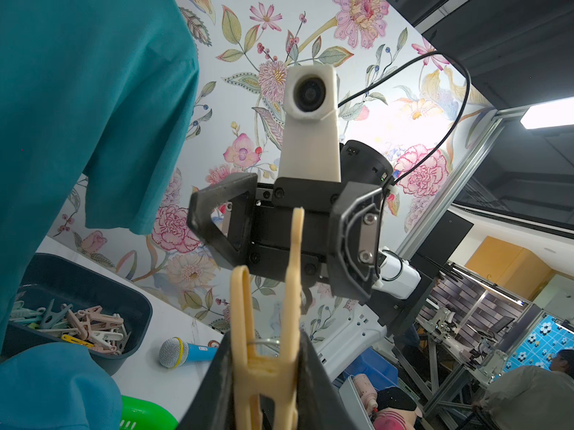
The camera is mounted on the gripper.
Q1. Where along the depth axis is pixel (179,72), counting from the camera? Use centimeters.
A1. 24

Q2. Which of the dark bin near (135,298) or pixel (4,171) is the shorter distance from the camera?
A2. pixel (4,171)

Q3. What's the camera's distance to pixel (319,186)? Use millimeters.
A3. 169

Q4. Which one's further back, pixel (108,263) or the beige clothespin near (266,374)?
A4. pixel (108,263)

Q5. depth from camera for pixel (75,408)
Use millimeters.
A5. 229

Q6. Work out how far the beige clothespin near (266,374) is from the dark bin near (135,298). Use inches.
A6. 21

